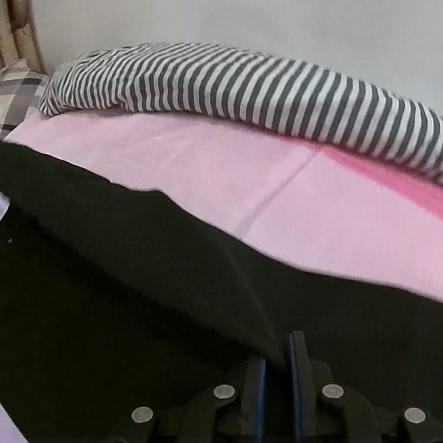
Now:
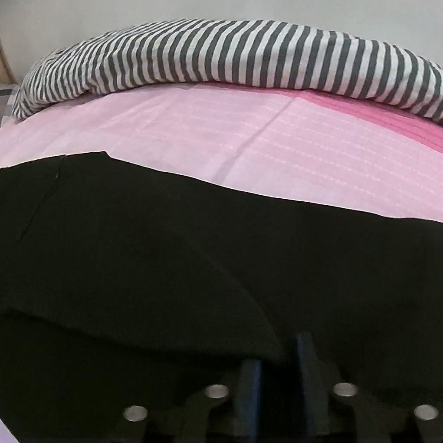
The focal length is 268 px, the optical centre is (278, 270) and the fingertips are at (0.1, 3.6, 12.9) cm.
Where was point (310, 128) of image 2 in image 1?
[327, 189]
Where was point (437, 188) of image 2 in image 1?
[435, 259]
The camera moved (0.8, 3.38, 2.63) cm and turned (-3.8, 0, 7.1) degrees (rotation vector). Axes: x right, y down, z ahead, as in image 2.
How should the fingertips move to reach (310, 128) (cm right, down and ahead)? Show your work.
Match in image 1: (327, 189)
Lens distortion: too large to triangulate
Depth by eye ≈ 24.3 cm
Right of the camera ≈ 3.2 cm
Down from the camera ≈ -14.4 cm
Offset = (right, down, depth) - fingertips = (3.2, -14.4, 24.3) - (0.1, 3.6, 12.9) = (3.1, -18.0, 11.4) cm
Between the fingers? no
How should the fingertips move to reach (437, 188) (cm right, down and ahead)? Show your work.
Match in image 1: (435, 259)
Lens distortion: too large to triangulate
Depth by eye ≈ 21.8 cm
Right of the camera ≈ 15.3 cm
Down from the camera ≈ -7.9 cm
Offset = (right, down, depth) - fingertips = (15.3, -7.9, 21.8) - (0.1, 3.6, 12.9) = (15.2, -11.5, 8.9) cm
Between the fingers? no
